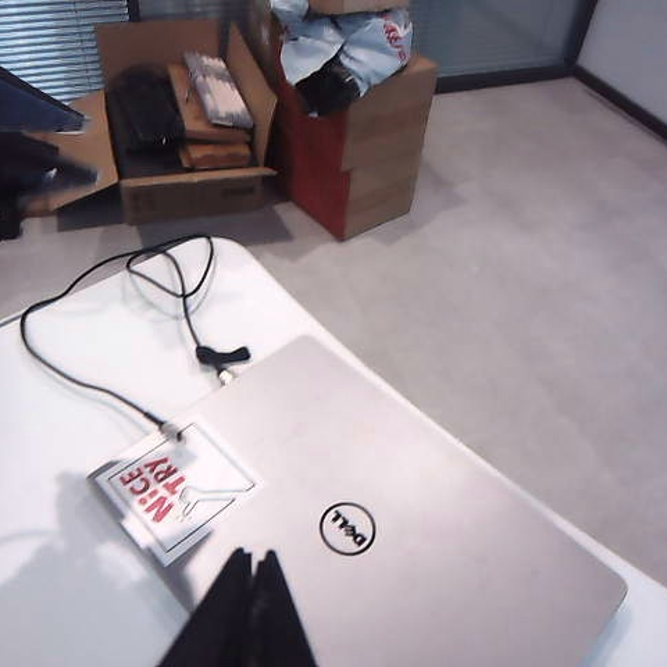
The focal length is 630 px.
fingers to the silver laptop how far
(Unit: mm) Return JSON. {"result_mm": 368}
